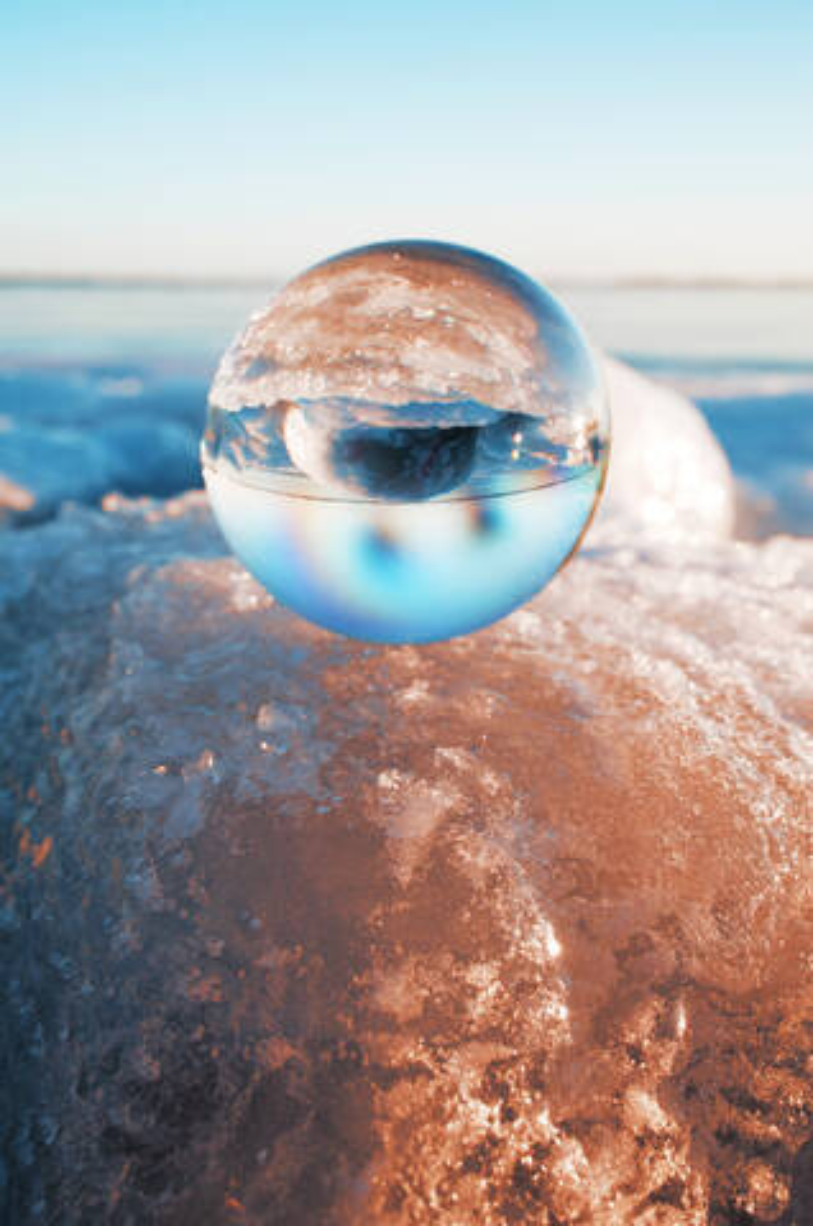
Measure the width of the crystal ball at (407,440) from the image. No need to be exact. 3 in
